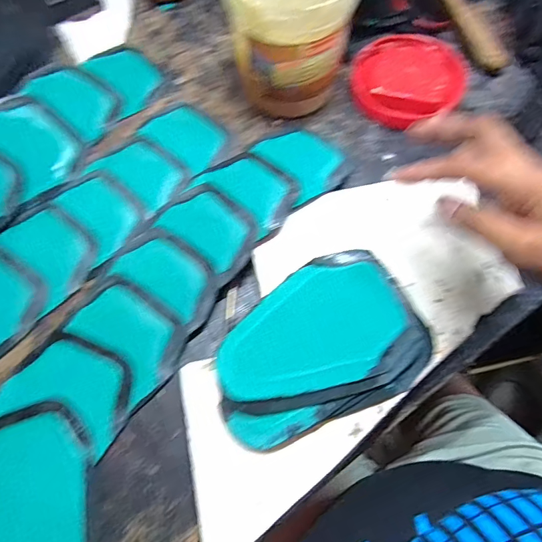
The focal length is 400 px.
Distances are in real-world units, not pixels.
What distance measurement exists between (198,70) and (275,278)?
28.9cm

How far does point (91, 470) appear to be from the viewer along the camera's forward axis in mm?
309

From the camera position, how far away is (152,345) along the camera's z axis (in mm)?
341

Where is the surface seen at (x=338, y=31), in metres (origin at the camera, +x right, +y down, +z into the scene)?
(0.062, -0.218, 0.363)

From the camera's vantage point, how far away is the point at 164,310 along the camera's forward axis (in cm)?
35.0

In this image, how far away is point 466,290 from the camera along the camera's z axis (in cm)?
34.1

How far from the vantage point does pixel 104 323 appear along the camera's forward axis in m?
0.351

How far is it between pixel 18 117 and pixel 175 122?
0.523 ft

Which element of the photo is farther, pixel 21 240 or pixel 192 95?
pixel 192 95

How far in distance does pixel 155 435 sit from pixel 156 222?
194 mm

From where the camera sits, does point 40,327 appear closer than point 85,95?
Yes

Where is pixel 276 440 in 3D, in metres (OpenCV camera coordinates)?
(0.004, 0.125, 0.296)

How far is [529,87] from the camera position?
46.0cm

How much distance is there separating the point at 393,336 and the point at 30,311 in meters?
0.320

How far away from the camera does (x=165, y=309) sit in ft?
1.149

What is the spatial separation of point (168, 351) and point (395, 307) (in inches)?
7.60

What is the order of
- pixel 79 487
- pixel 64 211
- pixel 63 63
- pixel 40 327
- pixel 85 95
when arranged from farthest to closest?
pixel 63 63 → pixel 85 95 → pixel 64 211 → pixel 40 327 → pixel 79 487

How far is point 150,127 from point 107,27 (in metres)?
0.171

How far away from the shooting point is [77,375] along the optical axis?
1.102ft

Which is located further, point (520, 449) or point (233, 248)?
point (520, 449)

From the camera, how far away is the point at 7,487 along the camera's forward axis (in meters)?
0.298

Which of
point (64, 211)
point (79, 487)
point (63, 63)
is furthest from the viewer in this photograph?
point (63, 63)

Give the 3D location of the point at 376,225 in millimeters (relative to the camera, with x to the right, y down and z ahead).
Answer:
(100, -43, 378)
